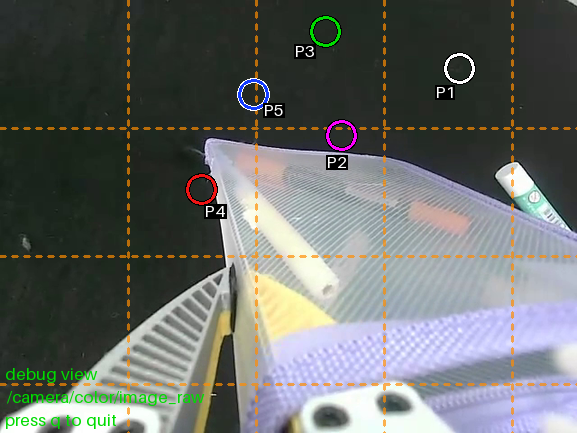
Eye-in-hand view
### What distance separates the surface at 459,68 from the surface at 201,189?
27.8 cm.

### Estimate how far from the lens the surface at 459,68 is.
40.1 cm.

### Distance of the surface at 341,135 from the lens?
36.3 cm.

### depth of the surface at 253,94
35.3 cm.

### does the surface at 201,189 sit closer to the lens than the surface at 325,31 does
Yes.

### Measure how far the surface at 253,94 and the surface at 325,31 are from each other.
9.4 cm.

